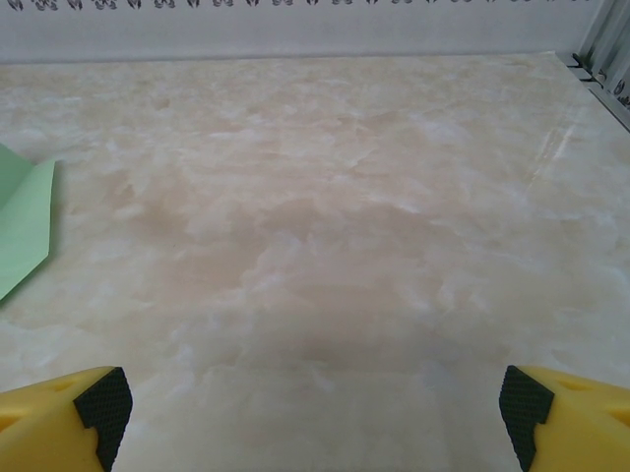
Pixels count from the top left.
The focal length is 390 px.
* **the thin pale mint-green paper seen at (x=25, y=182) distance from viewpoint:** 263 mm.
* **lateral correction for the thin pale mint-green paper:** 199 mm to the left.
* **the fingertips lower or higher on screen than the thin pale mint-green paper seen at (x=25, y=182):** Lower.
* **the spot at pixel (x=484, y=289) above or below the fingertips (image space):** Above.
